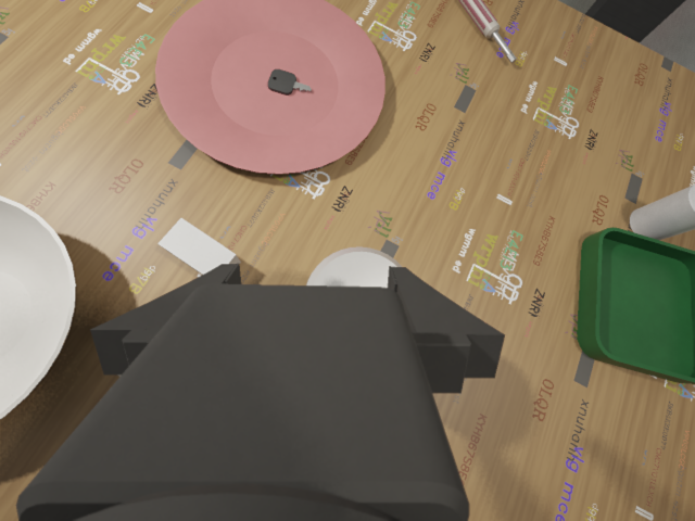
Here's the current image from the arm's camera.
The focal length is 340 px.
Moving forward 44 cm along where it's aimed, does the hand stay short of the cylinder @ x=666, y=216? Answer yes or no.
no
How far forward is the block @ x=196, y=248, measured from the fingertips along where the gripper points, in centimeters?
13.1 cm
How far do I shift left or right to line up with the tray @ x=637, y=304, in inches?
right by 12.4 in
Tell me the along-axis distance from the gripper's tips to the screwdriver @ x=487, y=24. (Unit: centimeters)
34.5 cm
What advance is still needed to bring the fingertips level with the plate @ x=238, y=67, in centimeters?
27.5 cm
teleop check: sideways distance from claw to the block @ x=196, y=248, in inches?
left by 4.3 in
